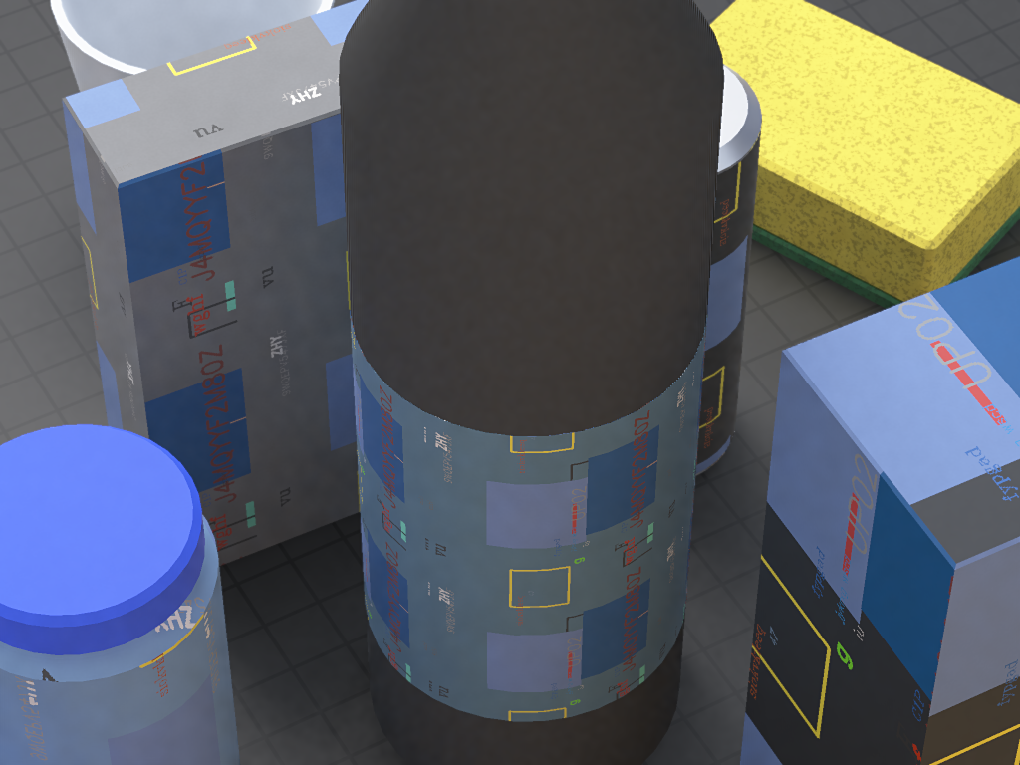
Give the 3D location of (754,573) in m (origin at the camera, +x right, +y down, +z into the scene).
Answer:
(0.071, 0.056, 0.906)

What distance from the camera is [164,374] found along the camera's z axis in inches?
32.97

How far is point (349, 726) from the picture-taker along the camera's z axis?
34.22 inches

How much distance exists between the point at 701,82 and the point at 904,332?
0.253 feet

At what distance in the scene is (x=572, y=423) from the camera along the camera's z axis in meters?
0.734

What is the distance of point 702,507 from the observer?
92.3 centimetres

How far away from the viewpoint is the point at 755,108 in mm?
846

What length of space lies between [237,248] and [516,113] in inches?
6.48

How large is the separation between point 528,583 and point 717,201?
0.128m

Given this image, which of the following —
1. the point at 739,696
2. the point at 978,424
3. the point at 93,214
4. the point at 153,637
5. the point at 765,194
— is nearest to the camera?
the point at 978,424

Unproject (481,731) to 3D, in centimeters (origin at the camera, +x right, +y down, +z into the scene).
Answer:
(-0.8, 9.3, 82.8)

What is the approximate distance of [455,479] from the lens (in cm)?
75.3

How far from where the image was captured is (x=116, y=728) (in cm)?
75.7

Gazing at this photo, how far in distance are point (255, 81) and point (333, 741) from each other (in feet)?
0.619

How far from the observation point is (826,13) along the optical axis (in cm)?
101.7

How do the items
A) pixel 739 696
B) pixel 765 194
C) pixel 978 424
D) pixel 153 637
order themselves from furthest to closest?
pixel 765 194 > pixel 739 696 > pixel 153 637 > pixel 978 424

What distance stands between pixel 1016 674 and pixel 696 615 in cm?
18.9

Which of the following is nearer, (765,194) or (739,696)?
(739,696)

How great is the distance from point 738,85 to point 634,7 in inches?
7.05

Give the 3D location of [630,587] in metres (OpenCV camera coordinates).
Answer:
(0.031, 0.052, 0.793)

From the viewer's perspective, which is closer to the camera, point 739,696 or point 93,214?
point 93,214

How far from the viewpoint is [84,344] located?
0.966 m

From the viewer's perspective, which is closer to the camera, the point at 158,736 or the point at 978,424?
the point at 978,424
